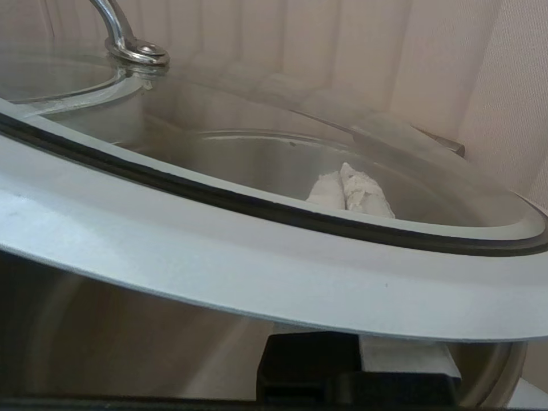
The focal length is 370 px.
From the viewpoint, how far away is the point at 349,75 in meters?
0.395

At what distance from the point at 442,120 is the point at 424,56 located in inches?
2.42

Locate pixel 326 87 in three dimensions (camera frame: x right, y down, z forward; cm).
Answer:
(6.1, -13.6, 42.0)

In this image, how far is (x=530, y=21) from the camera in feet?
0.864

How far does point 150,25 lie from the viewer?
612 millimetres

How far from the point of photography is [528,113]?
0.919ft

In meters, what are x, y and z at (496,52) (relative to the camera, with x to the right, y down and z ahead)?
(0.184, -0.127, 0.286)

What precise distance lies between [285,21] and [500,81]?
0.835ft

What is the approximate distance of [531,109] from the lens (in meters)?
0.278

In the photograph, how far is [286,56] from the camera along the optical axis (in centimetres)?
45.1

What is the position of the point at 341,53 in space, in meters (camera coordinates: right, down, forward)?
(0.073, -0.166, 0.395)

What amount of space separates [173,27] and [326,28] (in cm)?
28.7

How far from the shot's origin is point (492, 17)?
0.282 meters

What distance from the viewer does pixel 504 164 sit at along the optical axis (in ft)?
0.997

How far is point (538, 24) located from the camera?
0.260 metres

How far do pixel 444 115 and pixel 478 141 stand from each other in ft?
0.129
